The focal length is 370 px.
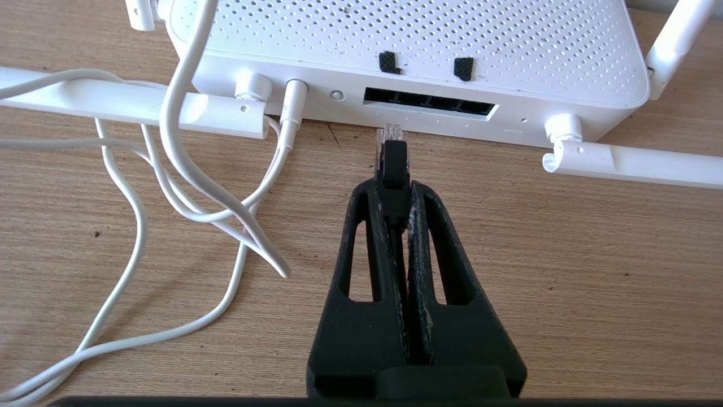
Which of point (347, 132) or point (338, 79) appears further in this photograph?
point (347, 132)

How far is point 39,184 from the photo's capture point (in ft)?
0.489

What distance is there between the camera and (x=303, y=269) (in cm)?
14.7

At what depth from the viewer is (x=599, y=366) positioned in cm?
14.2

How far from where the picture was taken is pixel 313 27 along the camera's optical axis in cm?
14.7

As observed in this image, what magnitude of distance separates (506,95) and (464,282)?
9.4cm

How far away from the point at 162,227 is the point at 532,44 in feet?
0.565

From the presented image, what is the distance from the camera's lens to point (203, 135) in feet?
0.542

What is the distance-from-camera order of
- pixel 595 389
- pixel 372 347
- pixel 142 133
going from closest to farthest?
pixel 372 347 → pixel 595 389 → pixel 142 133

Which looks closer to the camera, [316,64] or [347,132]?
[316,64]

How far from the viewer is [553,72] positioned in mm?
152

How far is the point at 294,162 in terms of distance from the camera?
0.541 feet

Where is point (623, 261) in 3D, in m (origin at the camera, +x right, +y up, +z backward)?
(0.116, -0.024, -0.162)

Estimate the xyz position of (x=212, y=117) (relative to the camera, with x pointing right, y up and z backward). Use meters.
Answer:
(-0.056, 0.034, -0.139)

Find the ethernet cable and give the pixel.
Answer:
(393, 164)

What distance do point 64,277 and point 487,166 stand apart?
0.591 feet

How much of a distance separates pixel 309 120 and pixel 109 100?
79 millimetres

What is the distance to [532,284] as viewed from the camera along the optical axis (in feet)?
0.504
